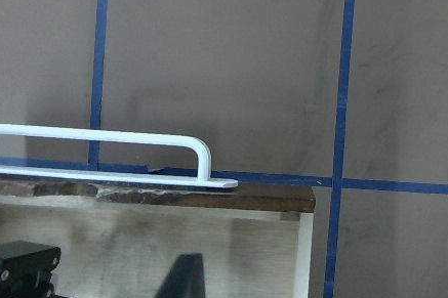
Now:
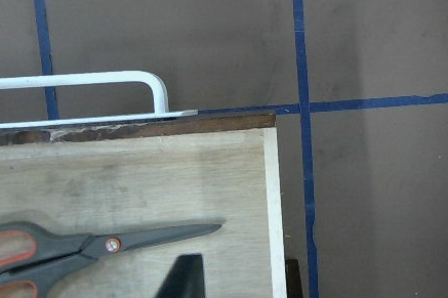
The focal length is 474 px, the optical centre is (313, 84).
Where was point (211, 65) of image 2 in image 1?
[251, 128]
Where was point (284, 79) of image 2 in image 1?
[320, 151]
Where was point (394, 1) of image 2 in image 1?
[438, 89]
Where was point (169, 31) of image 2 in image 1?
[216, 91]
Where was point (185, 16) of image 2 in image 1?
[233, 79]
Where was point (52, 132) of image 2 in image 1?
[99, 189]
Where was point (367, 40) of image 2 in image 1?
[407, 123]
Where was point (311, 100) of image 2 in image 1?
[344, 176]
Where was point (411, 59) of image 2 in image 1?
out of view
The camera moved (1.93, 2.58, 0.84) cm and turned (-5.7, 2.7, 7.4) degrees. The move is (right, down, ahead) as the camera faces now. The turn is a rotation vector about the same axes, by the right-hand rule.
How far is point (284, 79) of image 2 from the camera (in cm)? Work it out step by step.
Same point in image 1: (320, 151)
Lens distortion: small
Without the rotation = (320, 151) rotated by (5.7, -2.7, -7.4) degrees = (303, 104)
Parallax in y = 104 - 79 = 25 px
Pixels from centre = 104 - 84 = 20 px
Depth = (focal length * move down - pixels from centre * move ahead) / parallax = (474 * 2.58 - 20 * 0.84) / 25 = (1222.92 - 16.8) / 25 = 1206.12 / 25 = 48.2 cm
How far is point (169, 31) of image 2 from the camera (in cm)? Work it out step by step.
Same point in image 1: (216, 91)
Lens distortion: small
Without the rotation = (216, 91) rotated by (5.7, -2.7, -7.4) degrees = (191, 58)
Parallax in y = 58 - 31 = 27 px
Pixels from centre = 58 - 84 = -26 px
Depth = (focal length * move down - pixels from centre * move ahead) / parallax = (474 * 2.58 - (-26) * 0.84) / 27 = (1222.92 - (-21.84)) / 27 = 1244.76 / 27 = 46.1 cm
